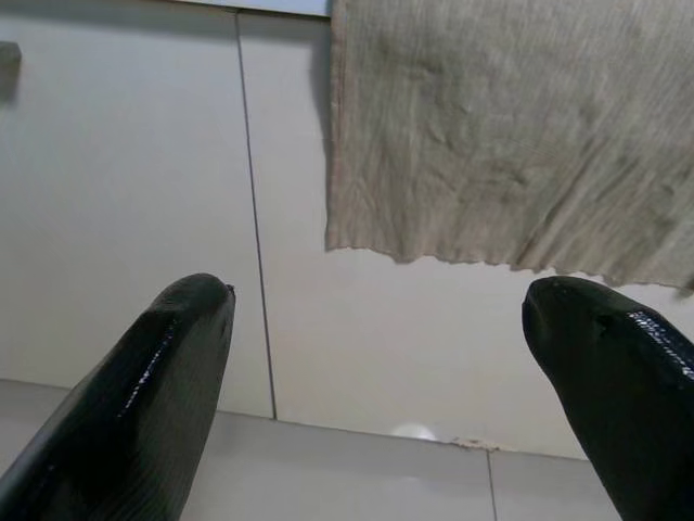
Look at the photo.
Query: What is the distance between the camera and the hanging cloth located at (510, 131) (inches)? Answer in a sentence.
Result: Relative to the camera, the hanging cloth located at (510, 131) sits at a depth of 12.5 inches.
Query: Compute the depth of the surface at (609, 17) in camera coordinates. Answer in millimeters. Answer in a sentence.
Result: Seen from the camera, the surface at (609, 17) lies at a depth of 263 millimeters.
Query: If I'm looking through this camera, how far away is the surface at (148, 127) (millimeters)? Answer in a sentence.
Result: The surface at (148, 127) appears at a camera distance of 380 millimeters.
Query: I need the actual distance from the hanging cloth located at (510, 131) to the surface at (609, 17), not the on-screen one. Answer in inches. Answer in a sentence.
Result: The surface at (609, 17) lies at a distance from the hanging cloth located at (510, 131) of about 3.4 inches.
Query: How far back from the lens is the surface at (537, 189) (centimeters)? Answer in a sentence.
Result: From the lens, the surface at (537, 189) is about 35.8 centimeters away.
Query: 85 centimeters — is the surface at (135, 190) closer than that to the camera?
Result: Yep.
